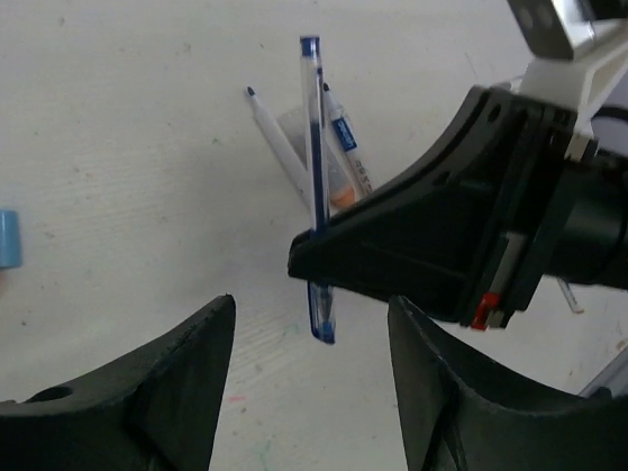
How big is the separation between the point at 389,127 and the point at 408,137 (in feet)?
0.081

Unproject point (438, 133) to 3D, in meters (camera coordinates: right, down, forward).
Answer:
(0.127, -0.104, 0.439)

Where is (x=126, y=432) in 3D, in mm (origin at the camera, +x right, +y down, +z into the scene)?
(-29, 31, 70)

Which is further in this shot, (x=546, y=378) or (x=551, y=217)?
(x=546, y=378)

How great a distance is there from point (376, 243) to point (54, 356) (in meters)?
0.193

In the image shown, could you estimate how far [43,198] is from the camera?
10.00 inches

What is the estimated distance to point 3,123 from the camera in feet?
0.810

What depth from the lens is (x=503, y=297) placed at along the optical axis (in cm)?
18.1

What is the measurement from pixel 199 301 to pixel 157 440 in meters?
0.219

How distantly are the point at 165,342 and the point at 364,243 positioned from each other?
0.106m

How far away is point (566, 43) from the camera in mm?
160

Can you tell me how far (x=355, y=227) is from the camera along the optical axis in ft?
0.622

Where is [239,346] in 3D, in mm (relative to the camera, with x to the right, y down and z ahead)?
(-51, 77, 309)

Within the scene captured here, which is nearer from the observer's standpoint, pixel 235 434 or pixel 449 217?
pixel 449 217

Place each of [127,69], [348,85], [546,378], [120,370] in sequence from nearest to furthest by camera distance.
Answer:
[120,370], [127,69], [348,85], [546,378]

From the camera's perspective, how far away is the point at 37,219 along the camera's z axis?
0.825 feet

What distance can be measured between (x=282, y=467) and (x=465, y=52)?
44.7 cm

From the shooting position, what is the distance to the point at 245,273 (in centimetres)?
31.5

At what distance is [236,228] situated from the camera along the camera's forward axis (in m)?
0.314

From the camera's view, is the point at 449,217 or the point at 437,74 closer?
the point at 449,217

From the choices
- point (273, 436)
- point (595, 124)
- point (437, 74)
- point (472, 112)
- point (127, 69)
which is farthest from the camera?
point (595, 124)

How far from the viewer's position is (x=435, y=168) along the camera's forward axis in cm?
19.7

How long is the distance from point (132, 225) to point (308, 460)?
212 millimetres
